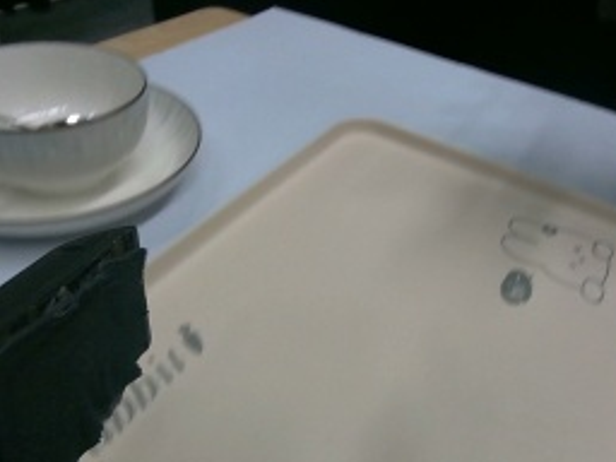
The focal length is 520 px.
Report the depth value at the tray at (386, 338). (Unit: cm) 27.7
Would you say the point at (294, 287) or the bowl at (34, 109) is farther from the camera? bowl at (34, 109)
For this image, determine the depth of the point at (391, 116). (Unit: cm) 47.3
